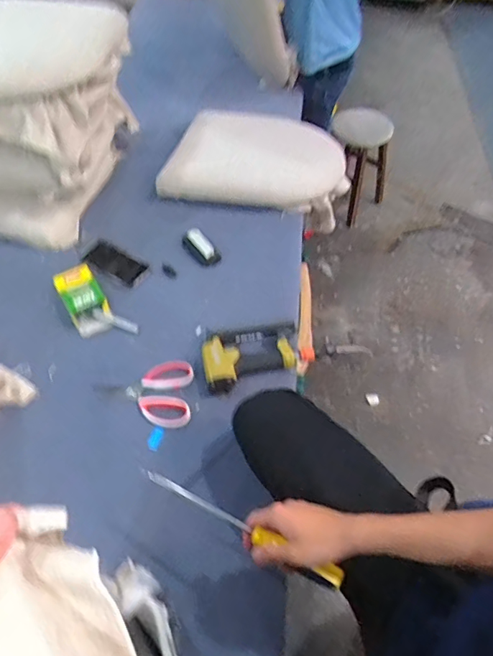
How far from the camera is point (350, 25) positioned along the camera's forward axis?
159.4 cm

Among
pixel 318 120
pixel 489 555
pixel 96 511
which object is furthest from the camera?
pixel 318 120

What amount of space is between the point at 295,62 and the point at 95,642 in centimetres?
181.9

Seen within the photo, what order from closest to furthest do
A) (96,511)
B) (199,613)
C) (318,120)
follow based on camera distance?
(199,613) < (96,511) < (318,120)

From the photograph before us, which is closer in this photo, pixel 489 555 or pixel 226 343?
pixel 489 555

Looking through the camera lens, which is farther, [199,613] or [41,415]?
[41,415]

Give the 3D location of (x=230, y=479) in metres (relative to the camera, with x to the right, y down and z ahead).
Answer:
(-0.025, 0.232, 0.707)

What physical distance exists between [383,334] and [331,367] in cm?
26.8

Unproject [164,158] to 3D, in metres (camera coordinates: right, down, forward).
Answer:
(-0.229, -0.476, 1.300)

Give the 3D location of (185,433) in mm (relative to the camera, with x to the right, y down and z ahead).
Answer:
(-107, 185, 808)

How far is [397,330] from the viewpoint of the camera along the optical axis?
1844mm

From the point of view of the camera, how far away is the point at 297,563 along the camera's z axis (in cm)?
52.8

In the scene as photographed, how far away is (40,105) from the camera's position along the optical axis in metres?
0.93

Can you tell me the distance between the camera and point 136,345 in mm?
928

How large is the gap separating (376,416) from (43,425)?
1175 millimetres

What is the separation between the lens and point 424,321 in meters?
1.85

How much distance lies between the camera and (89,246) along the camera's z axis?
110.3 cm

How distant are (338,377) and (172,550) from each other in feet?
3.71

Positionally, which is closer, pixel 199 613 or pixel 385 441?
pixel 199 613

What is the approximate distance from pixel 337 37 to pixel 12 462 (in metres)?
1.60

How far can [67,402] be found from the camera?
2.787 ft

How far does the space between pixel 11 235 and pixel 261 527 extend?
89.8 cm

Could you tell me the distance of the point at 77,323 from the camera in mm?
946
